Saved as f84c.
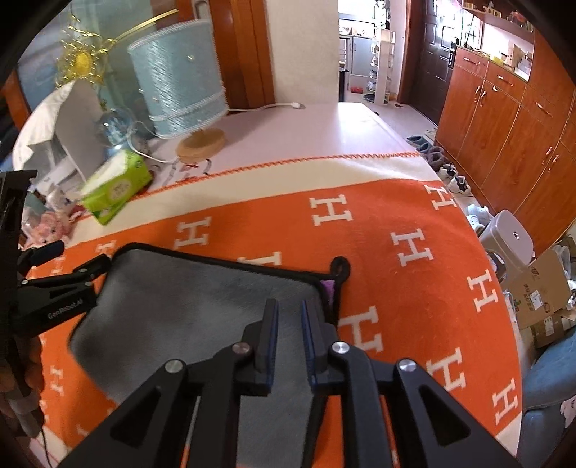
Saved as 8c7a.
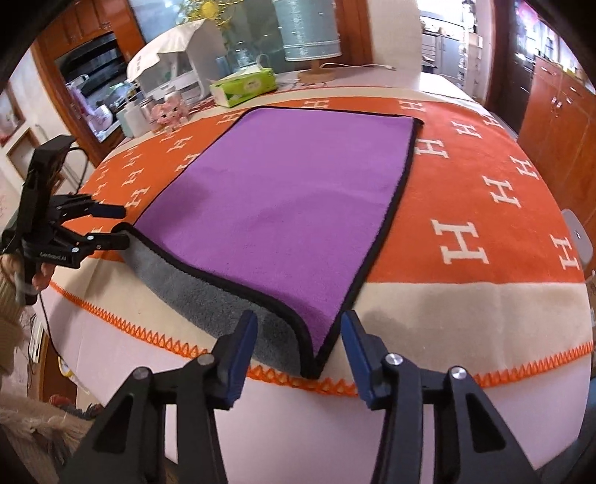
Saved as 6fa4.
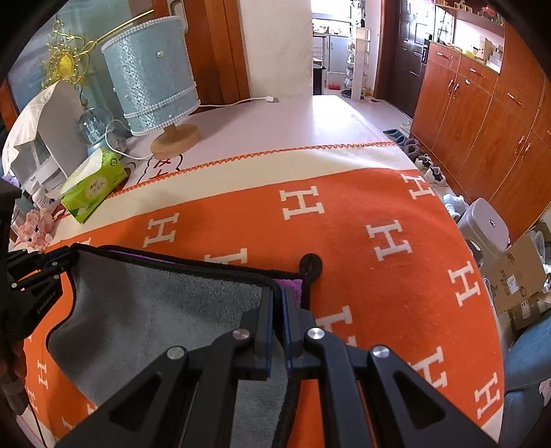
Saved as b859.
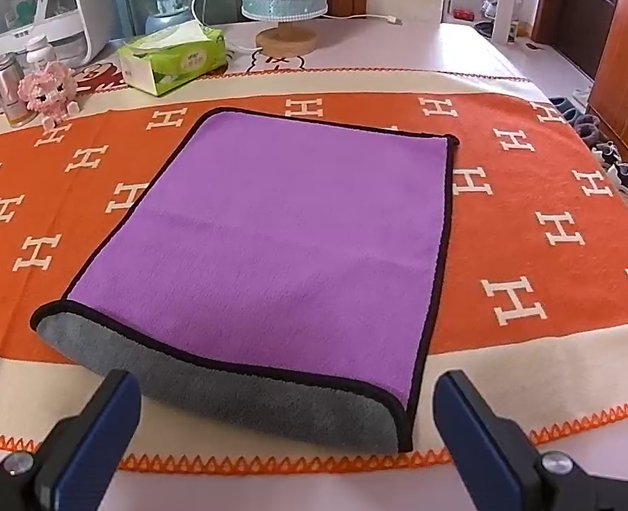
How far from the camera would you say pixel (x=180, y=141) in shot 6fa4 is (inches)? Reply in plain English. Roughly 12.7 inches.
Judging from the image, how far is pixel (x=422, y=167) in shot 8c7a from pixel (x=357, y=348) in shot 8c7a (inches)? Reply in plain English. 8.6 inches
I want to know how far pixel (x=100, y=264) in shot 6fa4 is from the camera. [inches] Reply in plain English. I'd estimate 7.0 inches.
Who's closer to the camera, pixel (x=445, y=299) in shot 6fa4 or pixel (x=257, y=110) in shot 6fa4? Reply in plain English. The closer one is pixel (x=445, y=299) in shot 6fa4.
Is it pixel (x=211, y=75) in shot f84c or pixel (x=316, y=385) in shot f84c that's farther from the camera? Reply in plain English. Probably pixel (x=211, y=75) in shot f84c.
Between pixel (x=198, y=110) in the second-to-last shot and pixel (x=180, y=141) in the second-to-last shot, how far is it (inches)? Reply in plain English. That's roughly 7.8 inches.
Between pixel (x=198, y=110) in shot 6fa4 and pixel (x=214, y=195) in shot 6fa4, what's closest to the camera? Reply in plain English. Pixel (x=214, y=195) in shot 6fa4 is nearer the lens.
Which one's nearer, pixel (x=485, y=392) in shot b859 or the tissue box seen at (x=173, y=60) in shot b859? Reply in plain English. Going with pixel (x=485, y=392) in shot b859.
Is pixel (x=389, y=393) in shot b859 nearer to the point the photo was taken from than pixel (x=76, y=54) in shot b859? Yes.
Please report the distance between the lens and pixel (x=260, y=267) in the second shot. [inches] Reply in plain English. I'd estimate 7.1 inches.
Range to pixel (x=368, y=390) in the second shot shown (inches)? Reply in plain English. The camera is 2.7 inches from pixel (x=368, y=390) in the second shot shown.
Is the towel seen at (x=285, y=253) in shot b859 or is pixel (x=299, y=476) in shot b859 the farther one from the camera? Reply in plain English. The towel seen at (x=285, y=253) in shot b859 is the more distant one.
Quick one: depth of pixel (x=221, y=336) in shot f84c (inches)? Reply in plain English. Estimated at 7.1 inches.
